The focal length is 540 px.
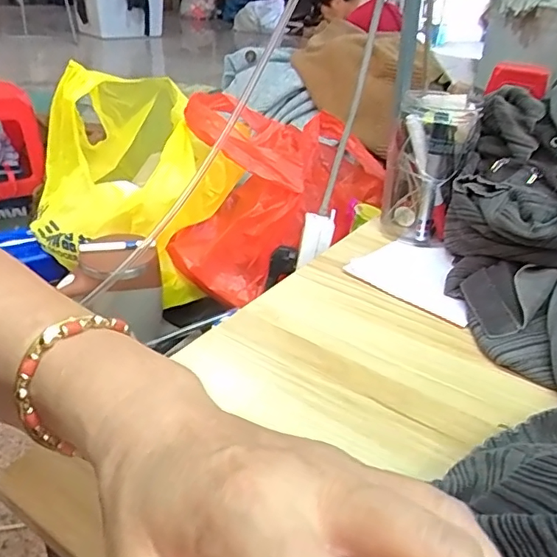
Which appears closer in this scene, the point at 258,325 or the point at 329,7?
the point at 258,325

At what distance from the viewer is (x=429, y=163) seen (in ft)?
1.83

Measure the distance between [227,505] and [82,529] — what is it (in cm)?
18.4

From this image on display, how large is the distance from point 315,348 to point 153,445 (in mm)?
257

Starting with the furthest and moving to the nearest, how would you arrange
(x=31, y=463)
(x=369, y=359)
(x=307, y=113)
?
(x=307, y=113) → (x=369, y=359) → (x=31, y=463)

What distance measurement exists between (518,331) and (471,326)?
3.9cm

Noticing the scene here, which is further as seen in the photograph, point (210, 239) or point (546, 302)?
point (210, 239)

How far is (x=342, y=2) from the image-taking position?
207.4 centimetres

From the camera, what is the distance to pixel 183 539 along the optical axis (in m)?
0.15

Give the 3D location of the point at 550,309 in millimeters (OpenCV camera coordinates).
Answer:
(221, 25, 439)

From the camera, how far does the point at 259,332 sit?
437 mm

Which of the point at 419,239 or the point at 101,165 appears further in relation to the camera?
the point at 101,165

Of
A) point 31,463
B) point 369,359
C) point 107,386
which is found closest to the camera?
point 107,386

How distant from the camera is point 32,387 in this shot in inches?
8.82

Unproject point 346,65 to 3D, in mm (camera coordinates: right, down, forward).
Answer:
(114, -356, 903)

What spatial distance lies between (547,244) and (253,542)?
39.8 cm

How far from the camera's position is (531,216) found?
17.56 inches

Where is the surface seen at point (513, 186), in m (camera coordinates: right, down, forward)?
(0.213, -0.084, 0.490)

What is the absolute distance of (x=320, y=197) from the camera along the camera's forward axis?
30.40 inches

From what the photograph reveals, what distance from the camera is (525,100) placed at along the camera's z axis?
525 mm

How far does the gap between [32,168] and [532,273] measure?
6.336 ft

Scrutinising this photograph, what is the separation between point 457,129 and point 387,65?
15.81 inches

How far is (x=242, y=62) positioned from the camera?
3.432ft
